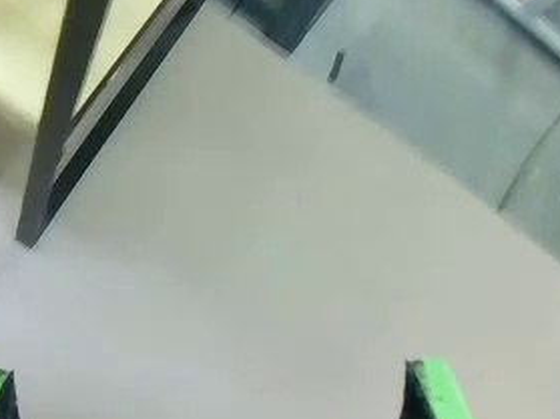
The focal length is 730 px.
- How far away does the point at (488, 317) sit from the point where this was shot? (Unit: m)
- 0.509 m
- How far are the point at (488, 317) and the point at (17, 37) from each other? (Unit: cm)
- 38.9 cm
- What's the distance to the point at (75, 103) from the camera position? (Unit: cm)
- 20.7 cm
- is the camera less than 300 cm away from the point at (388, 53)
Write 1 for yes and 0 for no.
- 1
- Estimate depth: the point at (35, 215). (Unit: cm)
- 32.6 cm
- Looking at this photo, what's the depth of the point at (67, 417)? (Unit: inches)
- 14.8 in
